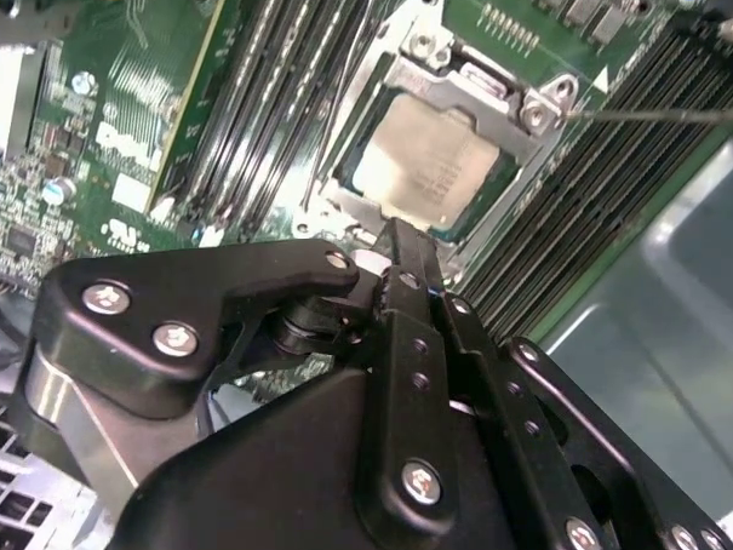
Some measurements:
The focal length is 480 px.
### Can you tell how far the surface at [502, 38] is from the camera, in mm? Leave out the unit.
161

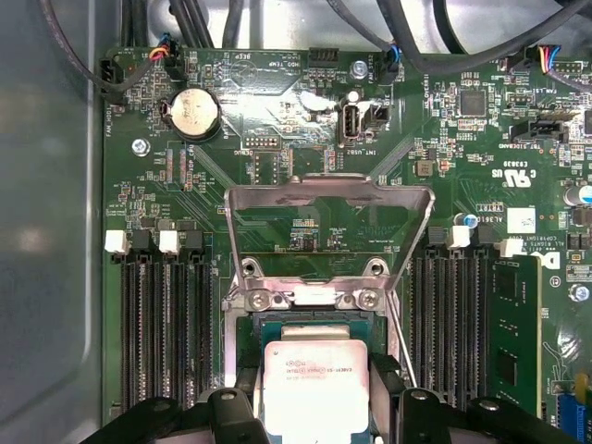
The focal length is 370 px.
### Can you tell how far the surface at [530, 197] is from the camera, in mm? Leave out the unit.
167

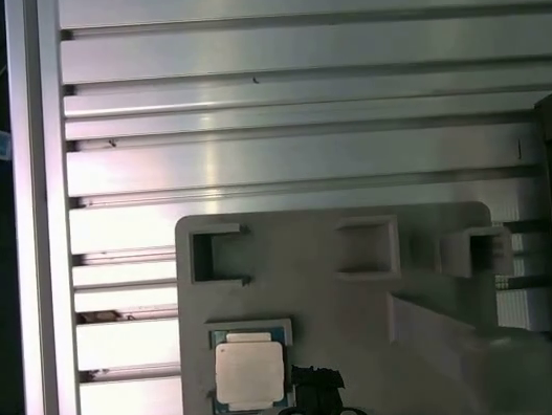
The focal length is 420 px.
### Can you tell how far the surface at [403, 253] is from the camera, in mm? Leave out the unit.
282

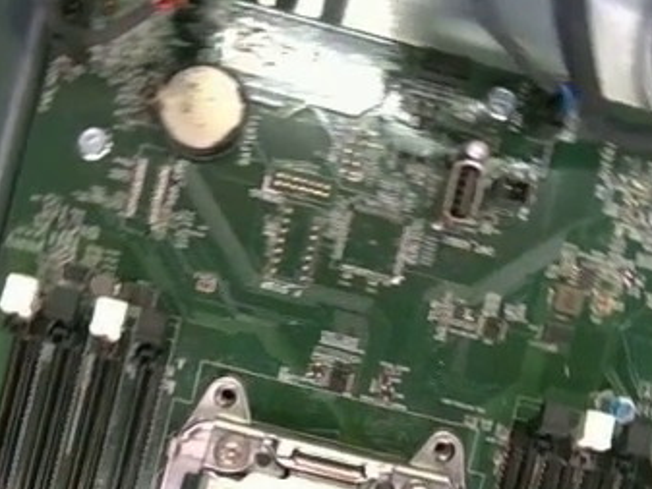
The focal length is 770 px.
### Can you tell how far the surface at [366, 354] is from the camera, in mm? Leave out the unit.
193

